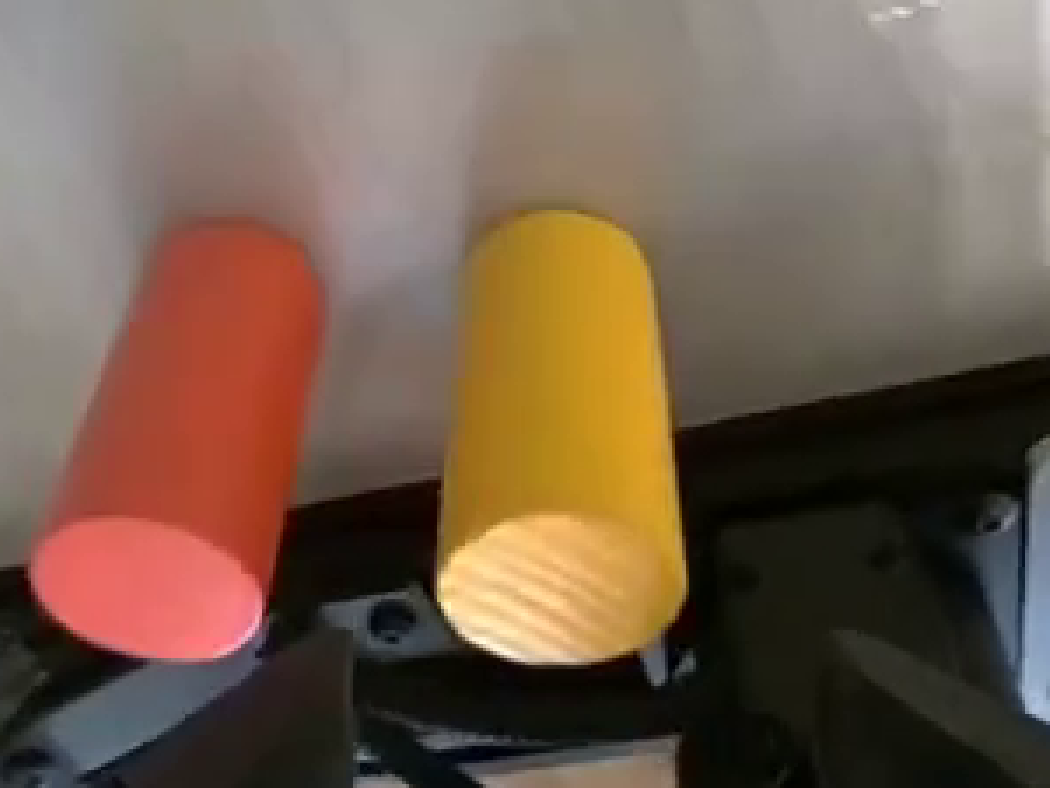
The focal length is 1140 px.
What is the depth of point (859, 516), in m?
0.17
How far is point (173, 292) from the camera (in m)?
0.16
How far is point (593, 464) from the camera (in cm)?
13.3
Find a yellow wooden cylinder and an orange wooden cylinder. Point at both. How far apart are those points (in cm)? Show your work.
Yellow wooden cylinder: pixel (558, 425), depth ≈ 13.7 cm
Orange wooden cylinder: pixel (187, 443), depth ≈ 14.3 cm
Gap in the image plane ≈ 4.6 cm
Depth gap = 14.3 − 13.7 = 0.6 cm
Total distance = √(gap in the image plane² + depth gap²) = √(4.6² + 0.6²) = 4.6 cm
